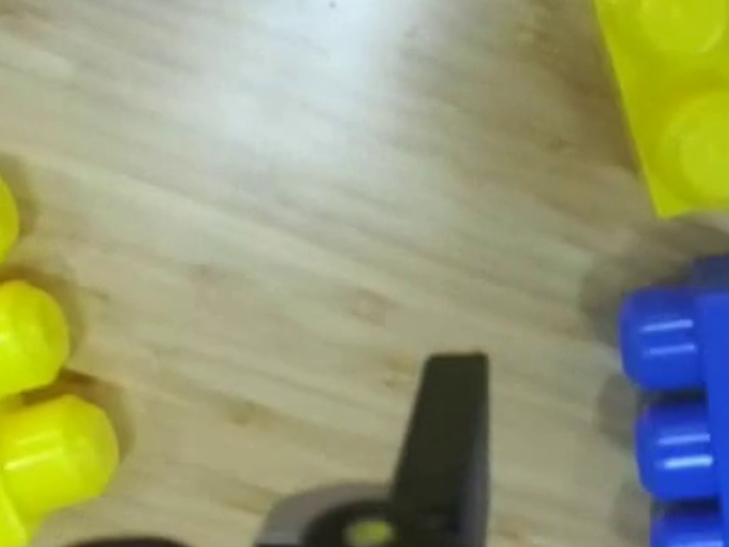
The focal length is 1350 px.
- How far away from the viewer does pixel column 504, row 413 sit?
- The estimated depth of pixel column 504, row 413 from the camera is 36.0 centimetres.
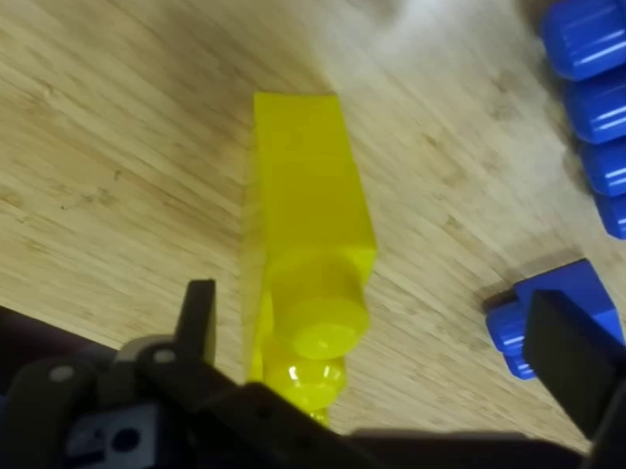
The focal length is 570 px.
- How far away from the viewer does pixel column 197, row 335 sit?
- The estimated depth of pixel column 197, row 335 from the camera is 12.4 centimetres.
